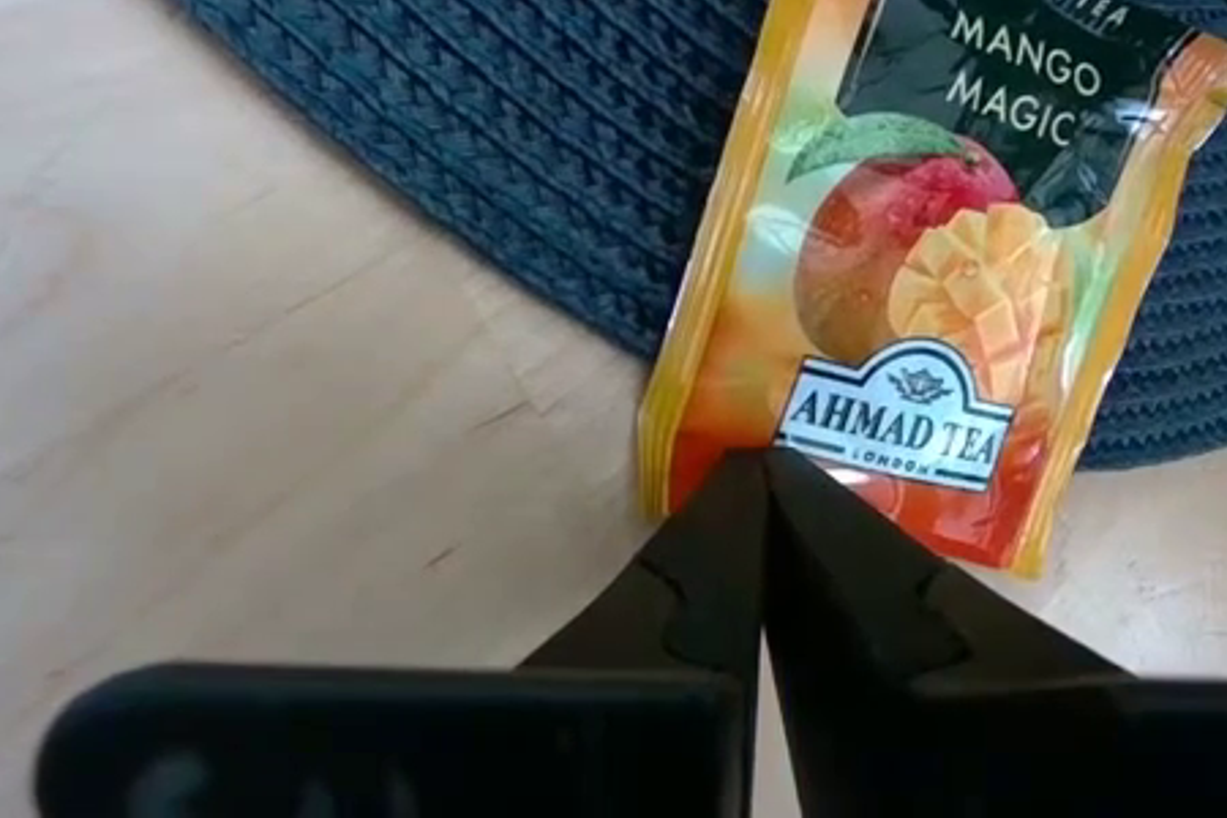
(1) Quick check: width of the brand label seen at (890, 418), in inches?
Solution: 0.7 in
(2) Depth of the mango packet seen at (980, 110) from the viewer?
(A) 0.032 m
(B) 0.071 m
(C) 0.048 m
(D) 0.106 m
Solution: (D)
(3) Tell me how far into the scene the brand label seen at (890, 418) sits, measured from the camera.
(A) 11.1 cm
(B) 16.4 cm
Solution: (A)
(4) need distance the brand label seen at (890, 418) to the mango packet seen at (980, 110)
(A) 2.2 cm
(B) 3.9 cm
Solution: (B)
